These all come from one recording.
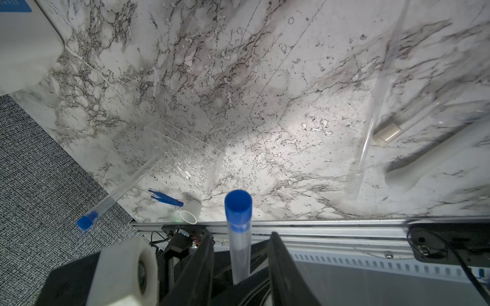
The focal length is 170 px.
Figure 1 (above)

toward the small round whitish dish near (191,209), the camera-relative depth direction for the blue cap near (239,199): farther
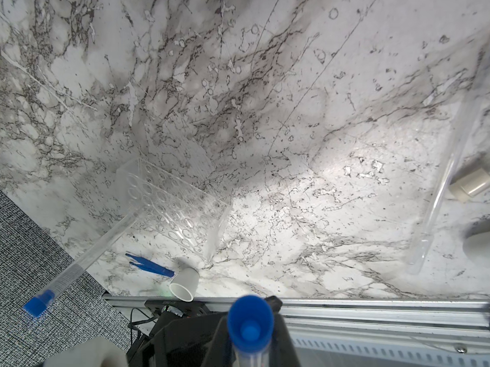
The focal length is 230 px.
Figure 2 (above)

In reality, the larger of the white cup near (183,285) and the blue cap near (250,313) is the white cup.
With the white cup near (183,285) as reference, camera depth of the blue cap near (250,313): closer.
